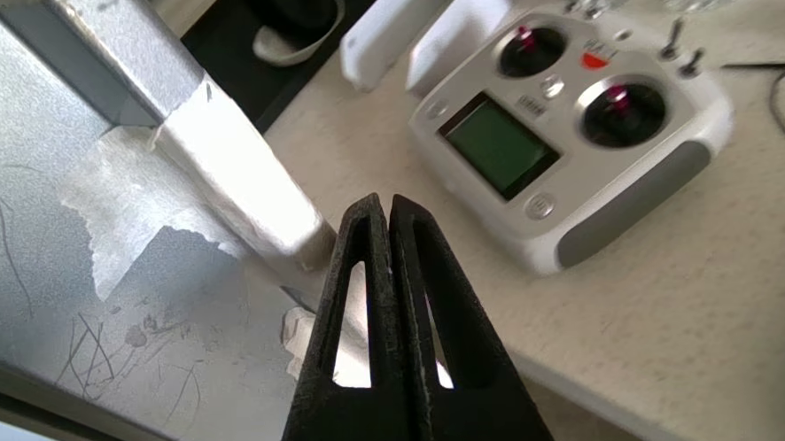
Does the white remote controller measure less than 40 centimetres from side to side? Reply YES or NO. YES.
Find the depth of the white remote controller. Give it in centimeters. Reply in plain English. The camera is 37.3 centimetres from the white remote controller.
